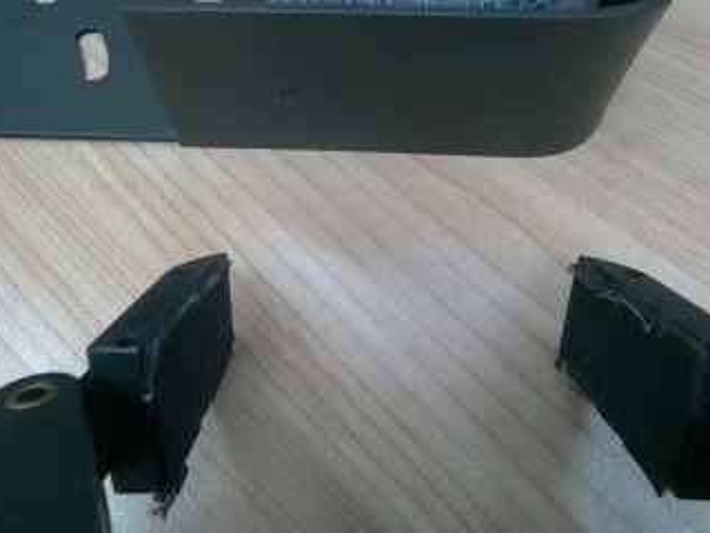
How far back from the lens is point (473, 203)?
12.3 centimeters.

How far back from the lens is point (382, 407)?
9.9 centimeters.

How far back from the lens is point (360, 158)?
13.0 centimeters.

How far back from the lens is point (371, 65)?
10.7 centimeters.

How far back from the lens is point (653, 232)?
11.9 centimeters.

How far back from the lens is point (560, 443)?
9.6 centimeters.

